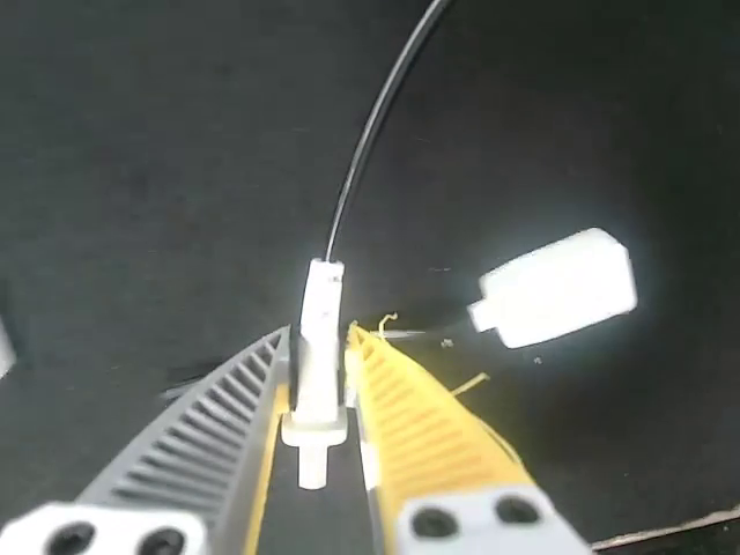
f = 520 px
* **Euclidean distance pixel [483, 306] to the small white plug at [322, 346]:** 0.10 metres
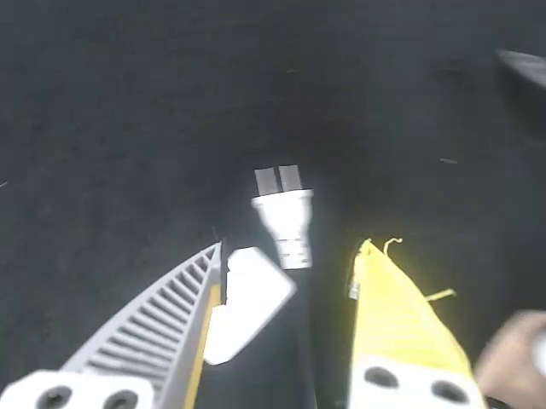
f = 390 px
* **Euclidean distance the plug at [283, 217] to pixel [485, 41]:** 0.18 metres
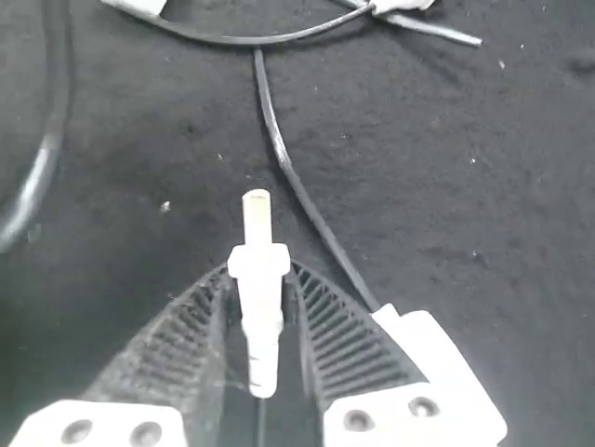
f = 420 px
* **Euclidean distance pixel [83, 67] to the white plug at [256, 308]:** 0.13 metres
